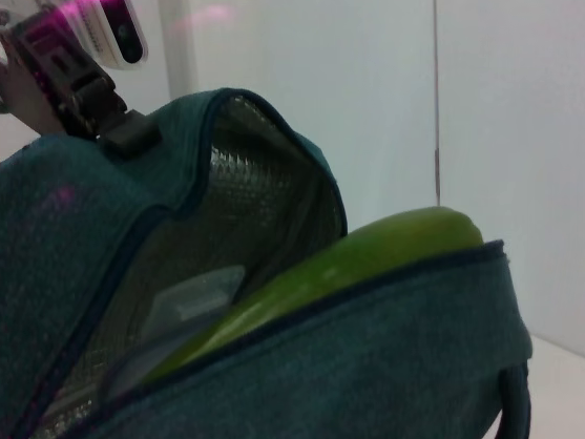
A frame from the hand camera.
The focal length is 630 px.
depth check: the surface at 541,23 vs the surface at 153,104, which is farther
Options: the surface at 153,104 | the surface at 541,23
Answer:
the surface at 153,104
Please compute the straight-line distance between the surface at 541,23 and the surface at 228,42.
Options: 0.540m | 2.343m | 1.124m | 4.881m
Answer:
0.540m
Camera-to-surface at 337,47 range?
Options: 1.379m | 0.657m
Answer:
0.657m
